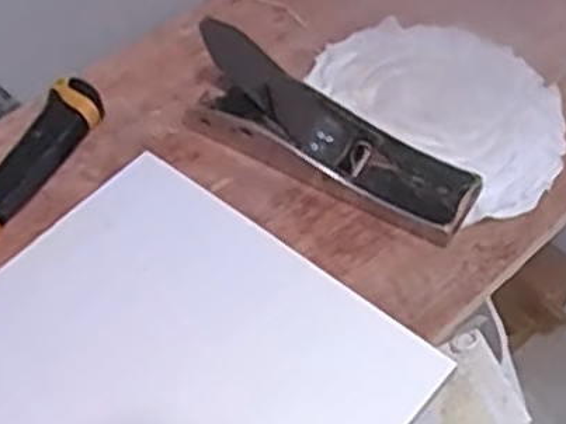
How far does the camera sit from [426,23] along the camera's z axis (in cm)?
70.7

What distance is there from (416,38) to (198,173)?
0.202 metres

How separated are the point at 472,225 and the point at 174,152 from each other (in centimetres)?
20.8

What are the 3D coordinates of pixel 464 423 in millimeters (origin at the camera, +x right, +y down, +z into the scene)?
(155, 181, 758)

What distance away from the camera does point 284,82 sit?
0.590 meters

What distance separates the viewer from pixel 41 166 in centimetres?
61.3

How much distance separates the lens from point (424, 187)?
1.913 ft

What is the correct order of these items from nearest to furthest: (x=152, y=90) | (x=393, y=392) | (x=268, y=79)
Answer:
(x=393, y=392)
(x=268, y=79)
(x=152, y=90)

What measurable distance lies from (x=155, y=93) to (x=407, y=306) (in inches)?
10.15

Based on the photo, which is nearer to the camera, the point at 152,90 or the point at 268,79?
the point at 268,79

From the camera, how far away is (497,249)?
0.581 m

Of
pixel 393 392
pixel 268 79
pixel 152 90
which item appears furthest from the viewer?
pixel 152 90

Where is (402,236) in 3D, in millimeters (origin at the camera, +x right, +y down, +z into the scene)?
(78, 16, 588)

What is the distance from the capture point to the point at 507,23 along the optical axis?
0.705 m

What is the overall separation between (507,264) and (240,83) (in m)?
0.205

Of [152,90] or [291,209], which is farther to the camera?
[152,90]

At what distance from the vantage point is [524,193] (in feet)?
1.986

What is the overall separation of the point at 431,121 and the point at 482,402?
26.3cm

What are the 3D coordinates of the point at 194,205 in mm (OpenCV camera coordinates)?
(-55, -3, 581)

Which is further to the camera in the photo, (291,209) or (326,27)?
(326,27)

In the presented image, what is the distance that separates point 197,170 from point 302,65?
0.407ft

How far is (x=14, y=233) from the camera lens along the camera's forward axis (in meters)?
0.588

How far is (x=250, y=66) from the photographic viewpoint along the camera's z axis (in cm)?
58.5
